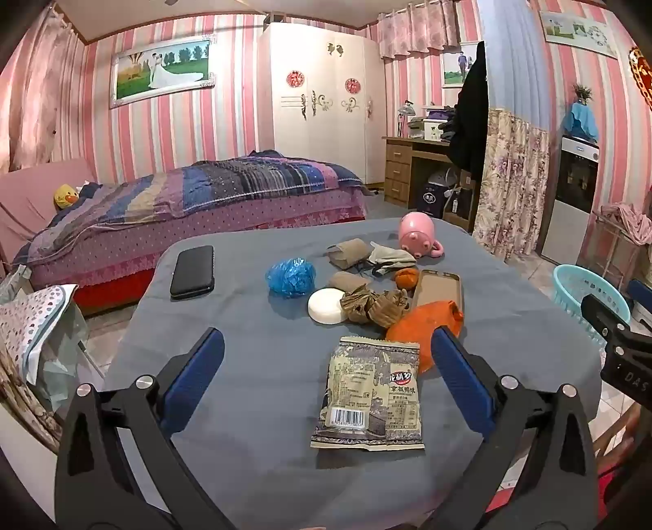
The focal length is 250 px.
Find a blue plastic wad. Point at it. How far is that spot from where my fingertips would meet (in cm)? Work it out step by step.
Where the fingertips would meet: at (325, 325), depth ~ 13.1 cm
Blue plastic wad: at (290, 276), depth ~ 35.0 cm
Ahead = object depth - fingertip depth = 35.0 - 13.1 = 21.9 cm
Right of the fingertips ~ -4.9 cm
Down from the fingertips ~ -1.1 cm
Straight-line distance = sqrt(ahead**2 + right**2 + down**2) = sqrt(21.9**2 + (-4.9)**2 + (-1.1)**2) = 22.5 cm
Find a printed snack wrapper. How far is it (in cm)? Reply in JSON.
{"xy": [368, 393], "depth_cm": 20.4}
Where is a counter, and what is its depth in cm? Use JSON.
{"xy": [253, 342], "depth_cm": 29.3}
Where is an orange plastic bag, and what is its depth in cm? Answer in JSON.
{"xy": [419, 326], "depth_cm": 26.5}
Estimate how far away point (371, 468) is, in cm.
15.5
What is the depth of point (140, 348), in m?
0.262
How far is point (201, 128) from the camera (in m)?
2.452
